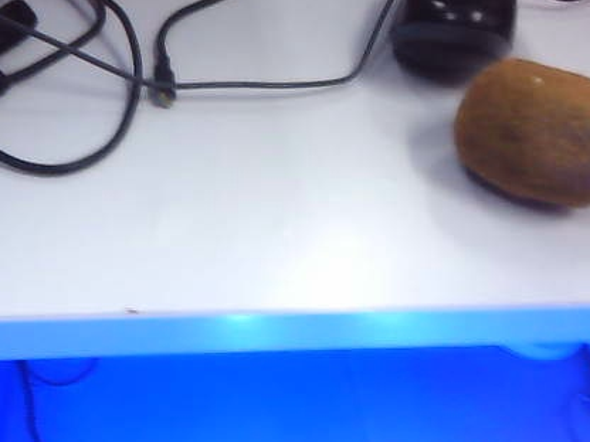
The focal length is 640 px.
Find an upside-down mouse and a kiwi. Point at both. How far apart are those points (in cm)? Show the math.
Upside-down mouse: pixel (454, 19), depth ≈ 28.5 cm
Kiwi: pixel (548, 132), depth ≈ 24.6 cm
Gap across the image ≈ 6.1 cm
Depth gap = 28.5 − 24.6 = 3.9 cm
Distance = √(gap across the image² + depth gap²) = √(6.1² + 3.9²) = 7.2 cm
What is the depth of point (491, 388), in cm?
111.0
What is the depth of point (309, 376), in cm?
107.6
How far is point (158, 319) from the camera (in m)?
0.22
